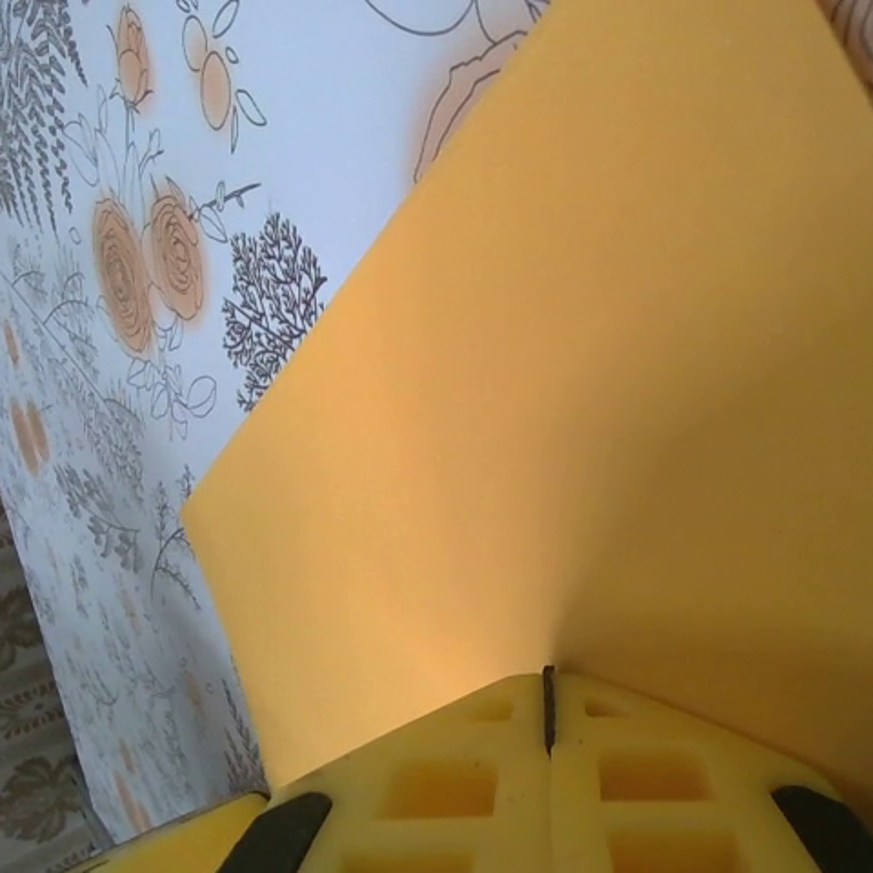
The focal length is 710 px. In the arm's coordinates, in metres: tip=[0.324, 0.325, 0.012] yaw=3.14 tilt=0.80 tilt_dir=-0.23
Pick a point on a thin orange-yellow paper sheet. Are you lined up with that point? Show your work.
Thin orange-yellow paper sheet: pixel (659, 413)
Where the gripper would land, going straight down: (558, 701)
Gap right in the picture ≈ 0.015 m
Gap up in the picture ≈ 0.042 m
Picture right, in the arm's axes = (cos(yaw), sin(yaw)) = (cos(3.14), sin(3.14)) = (-1.000, 0.002)
Picture up, in the arm's axes = (-sin(yaw), cos(yaw)) = (-0.002, -1.000)
Move = gap right · picture right + gap up · picture up = 0.015 · (-1.000, 0.002) + 0.042 · (-0.002, -1.000) = (-0.015, -0.042) m
Goal = tip + move = (0.324, 0.325) + (-0.015, -0.042) = (0.309, 0.283) m
Distance to move = √((-0.015)² + (-0.042)²) = 0.045 m
Lined up (within 0.02 m)? 0.045 ≥ 0.02, so no
